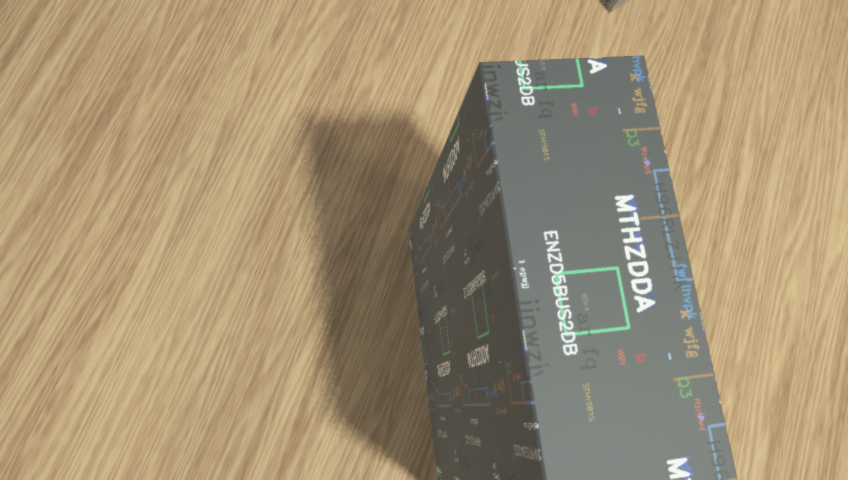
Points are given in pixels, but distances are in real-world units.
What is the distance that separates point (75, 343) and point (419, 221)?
0.213 meters

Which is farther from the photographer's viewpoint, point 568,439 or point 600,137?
point 600,137

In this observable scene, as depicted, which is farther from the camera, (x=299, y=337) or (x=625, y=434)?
(x=299, y=337)

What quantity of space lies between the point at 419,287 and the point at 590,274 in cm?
20.1

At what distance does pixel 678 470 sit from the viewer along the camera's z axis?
19.4 cm

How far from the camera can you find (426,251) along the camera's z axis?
0.361 m

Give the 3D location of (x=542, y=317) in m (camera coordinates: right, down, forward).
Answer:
(0.036, 0.024, 0.200)

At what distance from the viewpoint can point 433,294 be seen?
35.0cm

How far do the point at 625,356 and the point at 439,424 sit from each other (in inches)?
7.34

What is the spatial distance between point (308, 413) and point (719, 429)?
0.253 meters

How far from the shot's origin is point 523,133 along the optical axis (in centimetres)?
21.4

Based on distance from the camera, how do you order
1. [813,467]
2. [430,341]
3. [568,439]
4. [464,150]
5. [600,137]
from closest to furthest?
[568,439]
[600,137]
[464,150]
[430,341]
[813,467]

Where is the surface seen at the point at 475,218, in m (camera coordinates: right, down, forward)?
(0.019, -0.008, 0.243)

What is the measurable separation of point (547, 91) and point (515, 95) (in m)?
0.011

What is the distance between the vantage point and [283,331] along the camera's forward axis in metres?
0.400

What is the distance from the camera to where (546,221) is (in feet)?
0.682

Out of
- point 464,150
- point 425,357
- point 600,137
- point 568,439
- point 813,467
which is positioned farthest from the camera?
point 813,467

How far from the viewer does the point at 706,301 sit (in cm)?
44.2

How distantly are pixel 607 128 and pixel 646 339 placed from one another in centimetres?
7.1

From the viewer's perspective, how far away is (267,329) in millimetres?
399

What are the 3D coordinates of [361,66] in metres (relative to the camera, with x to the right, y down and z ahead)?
(-0.043, -0.120, 0.451)

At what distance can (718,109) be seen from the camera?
0.481 metres

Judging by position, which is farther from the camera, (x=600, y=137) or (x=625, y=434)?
(x=600, y=137)
